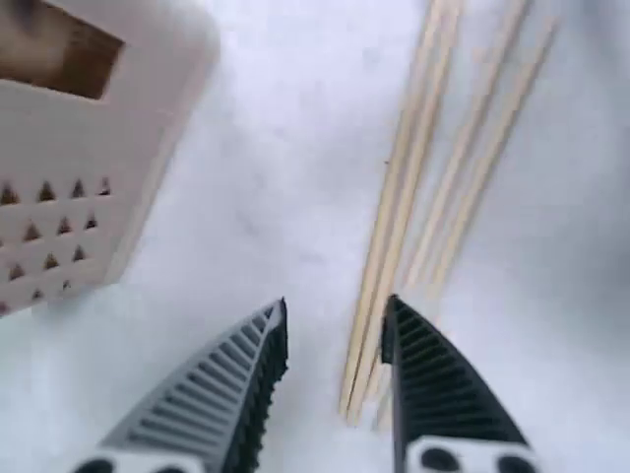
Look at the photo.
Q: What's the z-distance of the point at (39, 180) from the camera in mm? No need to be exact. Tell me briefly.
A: Its depth is about 144 mm.
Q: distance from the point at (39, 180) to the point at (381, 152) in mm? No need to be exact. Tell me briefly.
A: Approximately 127 mm.
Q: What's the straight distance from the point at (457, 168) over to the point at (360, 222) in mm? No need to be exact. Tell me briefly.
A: I get 45 mm.
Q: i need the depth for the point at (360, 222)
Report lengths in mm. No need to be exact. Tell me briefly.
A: Roughly 196 mm from the viewpoint.
